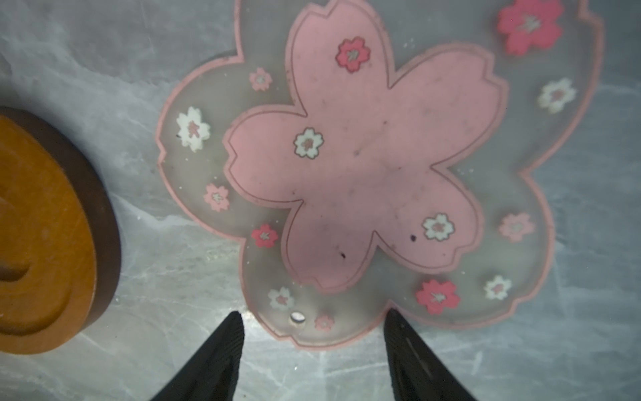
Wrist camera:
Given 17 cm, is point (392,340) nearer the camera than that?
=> Yep.
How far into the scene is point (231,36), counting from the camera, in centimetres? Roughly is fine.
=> About 8 cm from the camera.
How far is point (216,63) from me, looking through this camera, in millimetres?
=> About 85 mm.
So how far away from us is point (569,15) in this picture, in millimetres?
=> 71 mm or so.
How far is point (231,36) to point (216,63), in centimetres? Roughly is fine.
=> Best guess: 1 cm.
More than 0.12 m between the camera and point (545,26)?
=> Nope.
